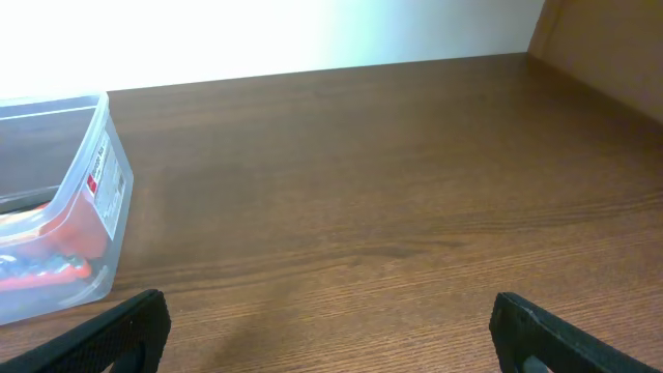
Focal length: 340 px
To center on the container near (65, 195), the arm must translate left.
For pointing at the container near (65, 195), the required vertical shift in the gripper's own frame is down.
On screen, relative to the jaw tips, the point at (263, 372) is lower.
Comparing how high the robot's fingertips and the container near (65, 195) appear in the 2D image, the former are lower.
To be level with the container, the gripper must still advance 4.7 inches.
